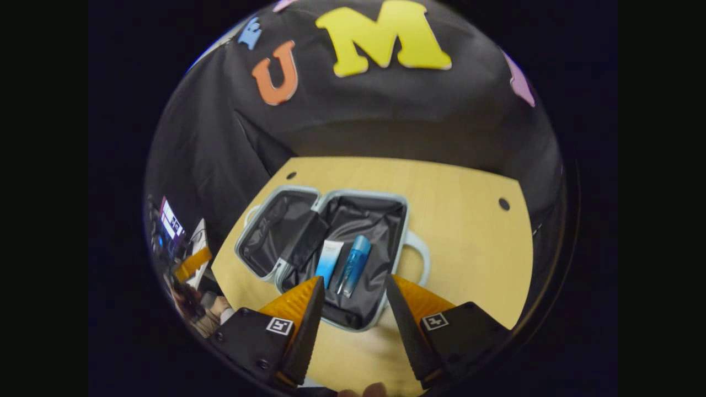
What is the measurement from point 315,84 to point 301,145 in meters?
0.282

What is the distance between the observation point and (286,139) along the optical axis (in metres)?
0.608

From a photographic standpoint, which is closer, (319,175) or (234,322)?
(234,322)

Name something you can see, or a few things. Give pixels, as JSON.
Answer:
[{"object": "table", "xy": [469, 231]}]

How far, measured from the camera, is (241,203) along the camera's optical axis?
840 millimetres

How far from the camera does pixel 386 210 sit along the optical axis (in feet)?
1.342

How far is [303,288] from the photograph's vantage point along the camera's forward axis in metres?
0.123

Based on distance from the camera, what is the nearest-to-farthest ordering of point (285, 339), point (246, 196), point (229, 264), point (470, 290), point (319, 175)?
point (285, 339) → point (470, 290) → point (229, 264) → point (319, 175) → point (246, 196)

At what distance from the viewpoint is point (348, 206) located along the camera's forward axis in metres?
0.451

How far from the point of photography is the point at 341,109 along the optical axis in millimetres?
530

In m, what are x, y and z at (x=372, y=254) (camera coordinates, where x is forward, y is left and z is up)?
(0.351, -0.042, -0.088)

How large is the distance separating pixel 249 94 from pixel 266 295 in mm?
733

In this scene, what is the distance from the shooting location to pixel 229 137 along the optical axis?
54.4 cm

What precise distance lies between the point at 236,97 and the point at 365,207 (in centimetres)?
65.5

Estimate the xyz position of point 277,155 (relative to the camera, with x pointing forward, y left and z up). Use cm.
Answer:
(65.8, 30.1, 27.5)

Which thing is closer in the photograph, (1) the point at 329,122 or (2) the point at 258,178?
(1) the point at 329,122

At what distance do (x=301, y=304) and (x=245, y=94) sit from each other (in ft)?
2.395

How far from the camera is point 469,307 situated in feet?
0.243
